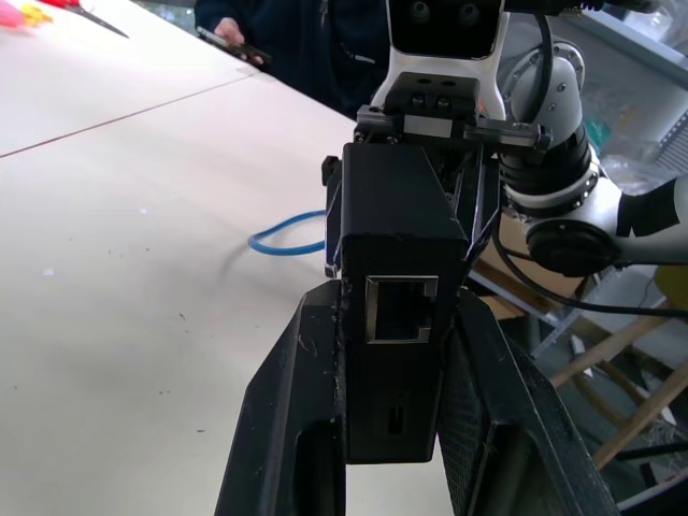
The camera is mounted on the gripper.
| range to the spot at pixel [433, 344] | 77 mm |
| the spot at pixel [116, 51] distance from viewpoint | 495 mm |
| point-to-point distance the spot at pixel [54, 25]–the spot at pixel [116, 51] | 65 mm |
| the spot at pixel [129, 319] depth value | 227 mm |
